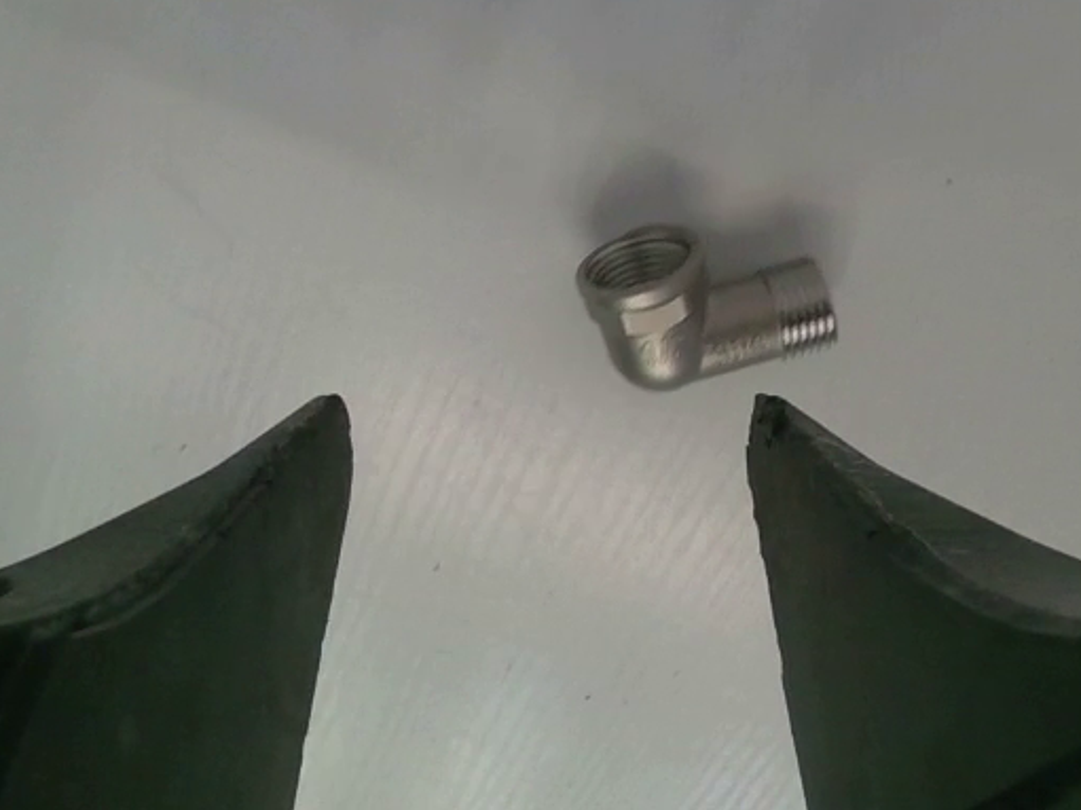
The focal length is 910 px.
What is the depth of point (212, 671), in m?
0.09
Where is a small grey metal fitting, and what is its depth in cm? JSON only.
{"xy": [694, 328], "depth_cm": 18.3}
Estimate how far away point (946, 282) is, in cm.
19.9
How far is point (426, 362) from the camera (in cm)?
20.3
